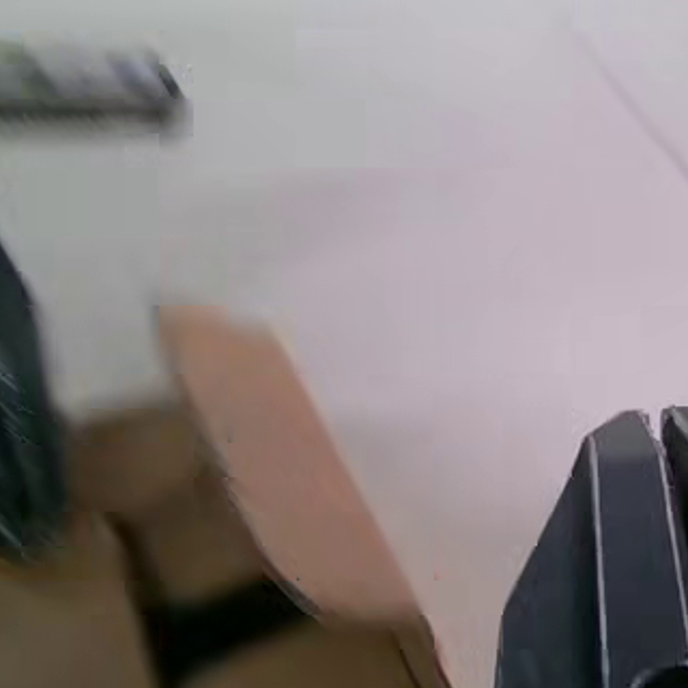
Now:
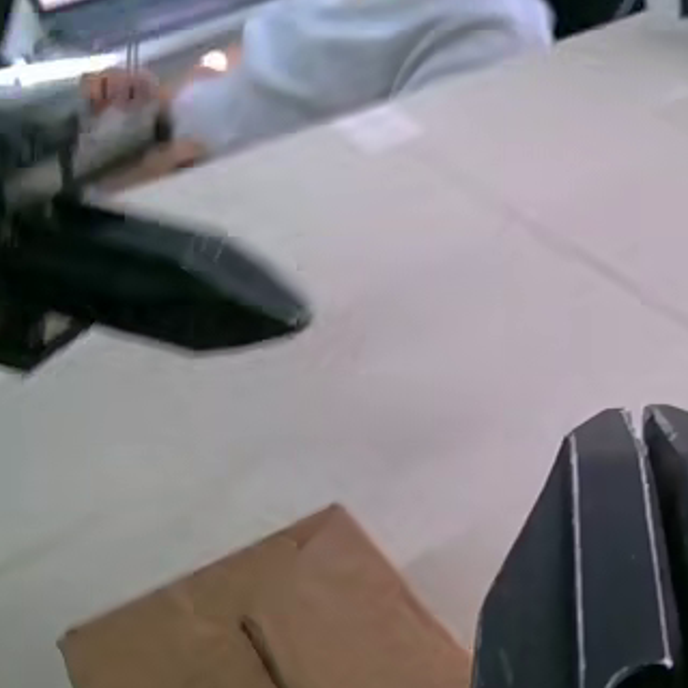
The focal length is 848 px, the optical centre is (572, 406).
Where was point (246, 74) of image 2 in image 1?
out of view
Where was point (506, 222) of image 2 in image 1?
[561, 33]
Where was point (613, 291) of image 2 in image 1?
[665, 160]
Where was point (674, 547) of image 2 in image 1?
on the gripper
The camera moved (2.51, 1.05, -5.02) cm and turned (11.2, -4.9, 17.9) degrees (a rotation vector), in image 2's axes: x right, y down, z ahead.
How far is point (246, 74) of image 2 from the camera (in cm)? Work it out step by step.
Match in image 1: out of view, so can't triangulate
Depth by eye ≈ 86.3 cm
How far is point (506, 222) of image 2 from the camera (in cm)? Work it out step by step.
Match in image 1: (561, 33)
Lens distortion: small
Corrected for the turn = (561, 33) rotated by (-11.2, 4.9, -17.9) degrees = (549, 224)
Parallax in x = 549 − 506 = 43 px
Pixels from centre = 549 − 572 = -23 px
Depth = (focal length × move right − pixels from centre × move ahead) ÷ parallax = (848 × 2.51 − (-23) × (-5.02)) ÷ 43 = (2128.48 − 115.46) ÷ 43 = 2013.02 ÷ 43 = 46.8 cm
